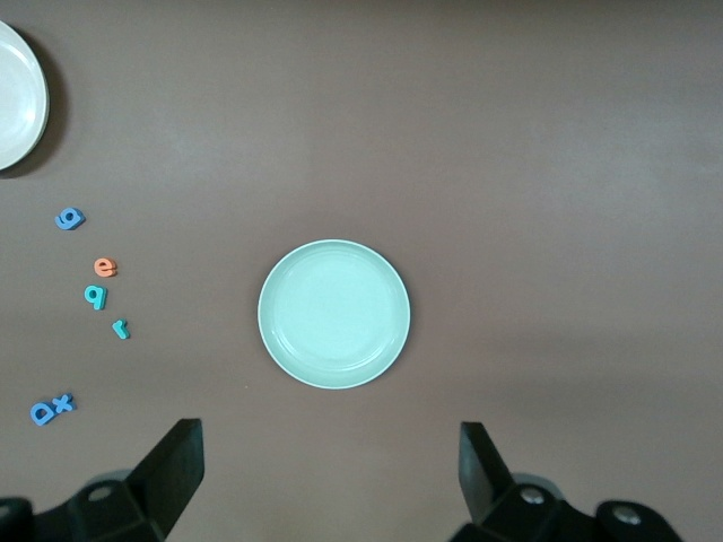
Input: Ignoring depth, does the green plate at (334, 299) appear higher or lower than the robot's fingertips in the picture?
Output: higher
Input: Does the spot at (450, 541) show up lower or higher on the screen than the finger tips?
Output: lower
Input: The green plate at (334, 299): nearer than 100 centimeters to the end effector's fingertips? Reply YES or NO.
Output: YES
